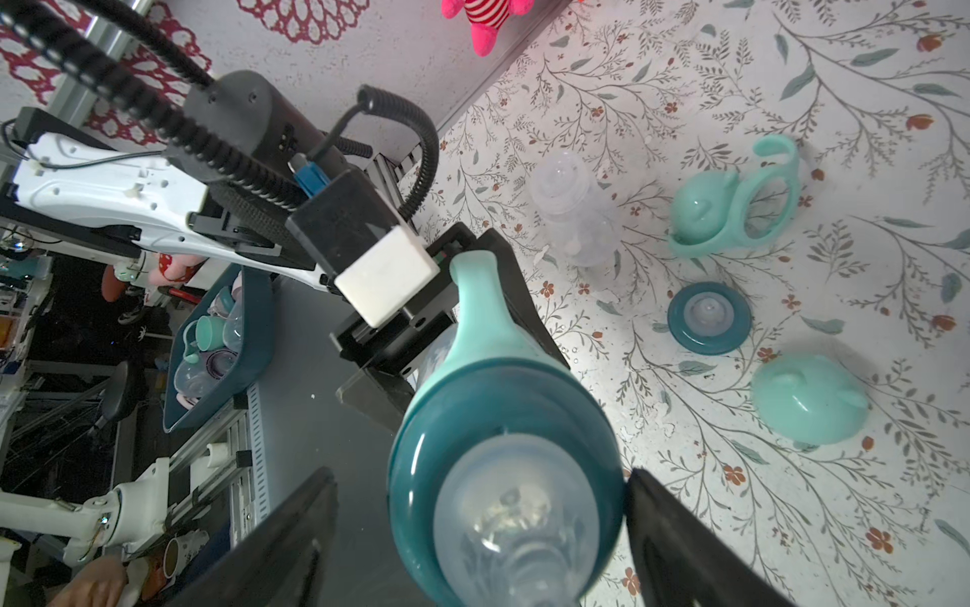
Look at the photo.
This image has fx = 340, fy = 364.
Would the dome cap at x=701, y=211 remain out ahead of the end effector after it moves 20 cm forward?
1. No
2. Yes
2
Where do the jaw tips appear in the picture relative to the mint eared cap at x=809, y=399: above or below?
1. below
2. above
1
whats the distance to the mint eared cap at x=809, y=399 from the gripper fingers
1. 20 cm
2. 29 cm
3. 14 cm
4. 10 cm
2
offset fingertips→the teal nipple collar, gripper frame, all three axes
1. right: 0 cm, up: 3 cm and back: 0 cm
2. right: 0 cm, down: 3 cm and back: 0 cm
1
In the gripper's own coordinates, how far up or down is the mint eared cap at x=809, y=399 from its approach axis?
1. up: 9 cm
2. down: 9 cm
2
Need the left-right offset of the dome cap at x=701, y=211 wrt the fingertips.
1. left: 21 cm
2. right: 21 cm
2
